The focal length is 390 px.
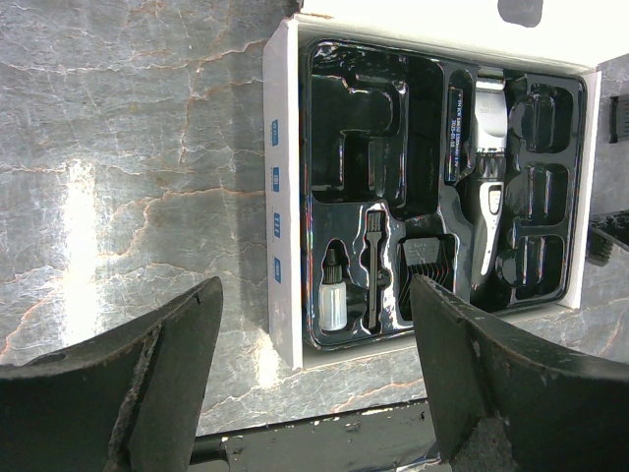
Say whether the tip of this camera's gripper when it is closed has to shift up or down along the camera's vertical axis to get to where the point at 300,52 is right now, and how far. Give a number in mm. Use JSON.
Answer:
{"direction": "up", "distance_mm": 124}

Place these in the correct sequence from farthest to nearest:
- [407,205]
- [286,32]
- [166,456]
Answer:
1. [407,205]
2. [286,32]
3. [166,456]

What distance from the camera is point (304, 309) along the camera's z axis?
24.4 centimetres

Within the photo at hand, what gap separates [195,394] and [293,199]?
12.9 cm

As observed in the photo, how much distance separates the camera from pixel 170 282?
0.852 feet

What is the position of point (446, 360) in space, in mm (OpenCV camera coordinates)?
(35, 34, 107)

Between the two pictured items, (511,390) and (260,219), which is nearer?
(511,390)

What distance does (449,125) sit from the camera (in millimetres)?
273

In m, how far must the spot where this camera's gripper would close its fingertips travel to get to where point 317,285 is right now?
0.097

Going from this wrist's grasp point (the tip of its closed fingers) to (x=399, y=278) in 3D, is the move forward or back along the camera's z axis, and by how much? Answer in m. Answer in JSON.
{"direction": "forward", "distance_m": 0.124}

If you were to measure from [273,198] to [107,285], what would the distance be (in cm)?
12.0

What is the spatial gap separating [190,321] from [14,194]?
18.2cm

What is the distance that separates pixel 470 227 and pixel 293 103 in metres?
0.165

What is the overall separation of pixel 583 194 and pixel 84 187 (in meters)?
0.384

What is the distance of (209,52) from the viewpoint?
0.818ft

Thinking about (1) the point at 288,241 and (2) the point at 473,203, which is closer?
(1) the point at 288,241

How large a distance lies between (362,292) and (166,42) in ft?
0.667

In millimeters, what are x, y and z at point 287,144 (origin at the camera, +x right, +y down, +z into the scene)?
(-18, -53, 220)

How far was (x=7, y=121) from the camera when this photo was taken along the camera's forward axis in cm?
21.3

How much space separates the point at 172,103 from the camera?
0.245 m

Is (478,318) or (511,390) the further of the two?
(478,318)

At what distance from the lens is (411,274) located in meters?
0.277

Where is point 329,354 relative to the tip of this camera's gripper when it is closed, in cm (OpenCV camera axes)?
(0.8, 5.8, 10.3)

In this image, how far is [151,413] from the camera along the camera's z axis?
0.086 m

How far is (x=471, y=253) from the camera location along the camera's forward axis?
0.978 feet

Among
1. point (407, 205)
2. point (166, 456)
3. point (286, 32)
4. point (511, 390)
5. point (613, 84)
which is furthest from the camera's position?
point (613, 84)

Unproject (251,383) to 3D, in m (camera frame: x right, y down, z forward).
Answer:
(-0.052, 0.112, 0.294)
